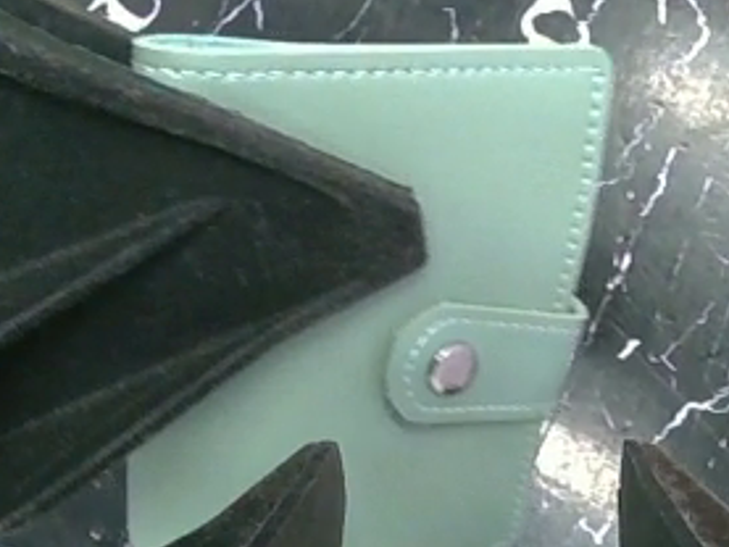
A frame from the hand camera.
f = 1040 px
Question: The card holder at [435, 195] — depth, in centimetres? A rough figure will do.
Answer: 16

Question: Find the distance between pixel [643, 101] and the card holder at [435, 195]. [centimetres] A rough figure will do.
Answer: 20

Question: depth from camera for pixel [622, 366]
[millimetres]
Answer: 344

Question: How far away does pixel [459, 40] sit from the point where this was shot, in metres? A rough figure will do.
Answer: 0.36

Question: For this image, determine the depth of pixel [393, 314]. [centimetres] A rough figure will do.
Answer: 17

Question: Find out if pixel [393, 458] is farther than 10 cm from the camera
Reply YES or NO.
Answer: YES

